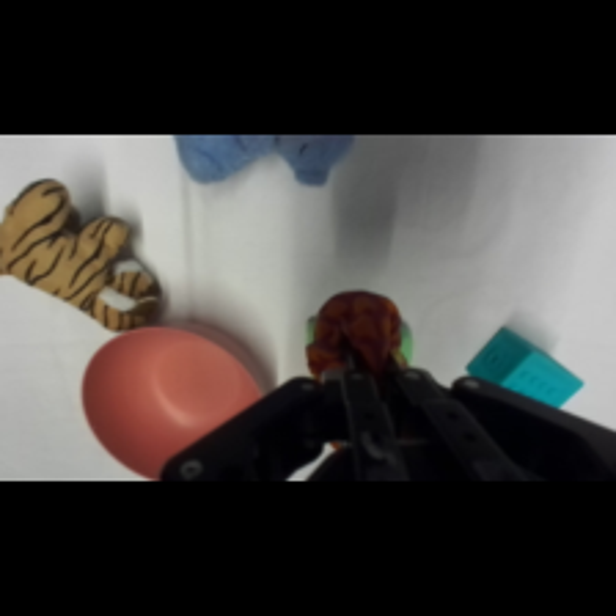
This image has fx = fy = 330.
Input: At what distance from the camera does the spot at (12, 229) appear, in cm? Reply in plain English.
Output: The spot at (12, 229) appears at a camera distance of 24.3 centimeters.
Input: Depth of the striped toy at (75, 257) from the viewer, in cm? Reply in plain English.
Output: In this image, the depth of the striped toy at (75, 257) is roughly 26.2 centimeters.
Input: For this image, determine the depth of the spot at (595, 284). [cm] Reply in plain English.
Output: The spot at (595, 284) sits 29.2 centimeters from the camera.
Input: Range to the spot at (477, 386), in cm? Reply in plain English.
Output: The spot at (477, 386) sits 11.1 centimeters from the camera.
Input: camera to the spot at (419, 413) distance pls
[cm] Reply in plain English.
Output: Seen from the camera, the spot at (419, 413) lies at a depth of 9.6 centimeters.
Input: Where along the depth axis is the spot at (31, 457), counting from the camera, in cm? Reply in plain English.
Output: Looking through the camera, the spot at (31, 457) is about 41.1 centimeters away.
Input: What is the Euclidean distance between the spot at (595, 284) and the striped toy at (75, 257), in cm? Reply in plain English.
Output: Straight-line distance, the spot at (595, 284) to the striped toy at (75, 257): 43.7 centimeters.
